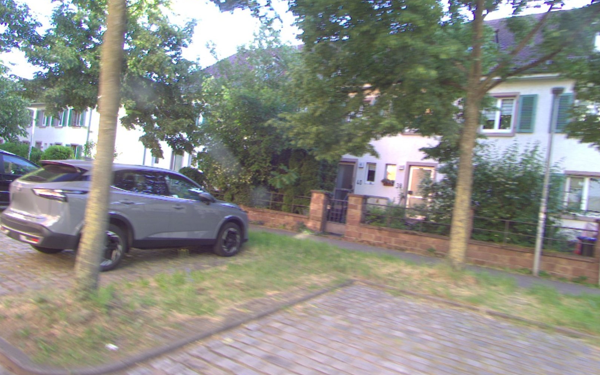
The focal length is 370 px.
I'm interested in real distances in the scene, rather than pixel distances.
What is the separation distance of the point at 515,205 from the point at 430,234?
2.50 m

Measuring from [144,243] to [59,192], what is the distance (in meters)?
1.44

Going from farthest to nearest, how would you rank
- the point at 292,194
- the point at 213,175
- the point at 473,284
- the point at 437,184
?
the point at 213,175
the point at 292,194
the point at 437,184
the point at 473,284

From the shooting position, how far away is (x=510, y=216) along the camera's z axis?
34.0 feet

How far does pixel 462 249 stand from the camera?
7.22 m

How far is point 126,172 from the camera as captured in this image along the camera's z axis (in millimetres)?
5952

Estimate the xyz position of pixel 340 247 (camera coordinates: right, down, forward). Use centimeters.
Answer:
(108, 155, 975)

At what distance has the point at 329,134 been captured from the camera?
27.4ft

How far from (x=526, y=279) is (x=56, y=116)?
14298 millimetres

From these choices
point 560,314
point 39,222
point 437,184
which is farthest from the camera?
point 437,184

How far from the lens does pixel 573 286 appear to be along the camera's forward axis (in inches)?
339

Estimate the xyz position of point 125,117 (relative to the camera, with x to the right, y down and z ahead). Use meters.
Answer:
(-1.68, -0.65, 3.60)

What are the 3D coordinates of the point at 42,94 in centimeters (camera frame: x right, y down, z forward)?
(-844, -294, 1228)

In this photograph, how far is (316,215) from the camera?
13109mm

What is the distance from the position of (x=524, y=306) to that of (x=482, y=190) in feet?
18.9

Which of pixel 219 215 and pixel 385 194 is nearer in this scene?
pixel 219 215

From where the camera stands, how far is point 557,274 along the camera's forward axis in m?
9.26

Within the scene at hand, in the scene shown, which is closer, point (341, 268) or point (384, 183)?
point (341, 268)

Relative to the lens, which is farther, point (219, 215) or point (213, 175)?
point (213, 175)

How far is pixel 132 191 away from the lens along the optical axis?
5.96 metres

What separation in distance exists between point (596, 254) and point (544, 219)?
138cm

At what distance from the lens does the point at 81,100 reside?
40.7 ft

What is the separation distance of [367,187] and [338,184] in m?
1.61
